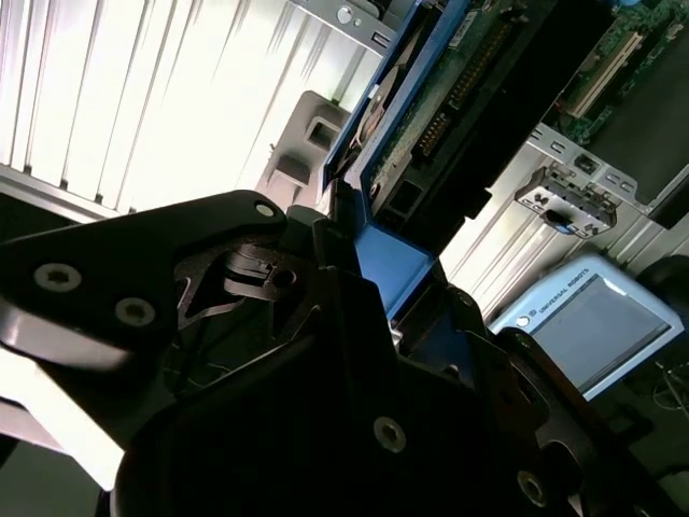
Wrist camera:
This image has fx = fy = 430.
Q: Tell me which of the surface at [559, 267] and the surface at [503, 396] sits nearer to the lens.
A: surface at [503, 396]
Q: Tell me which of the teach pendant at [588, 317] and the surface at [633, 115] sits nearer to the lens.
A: surface at [633, 115]
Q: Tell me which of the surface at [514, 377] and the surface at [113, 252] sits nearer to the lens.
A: surface at [113, 252]
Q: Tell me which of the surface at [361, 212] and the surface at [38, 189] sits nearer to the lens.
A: surface at [361, 212]
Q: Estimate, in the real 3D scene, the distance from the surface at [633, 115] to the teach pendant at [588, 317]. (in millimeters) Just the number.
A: 270
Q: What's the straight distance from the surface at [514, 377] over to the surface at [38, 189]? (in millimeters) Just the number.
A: 572
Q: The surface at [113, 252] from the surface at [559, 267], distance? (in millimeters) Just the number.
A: 558
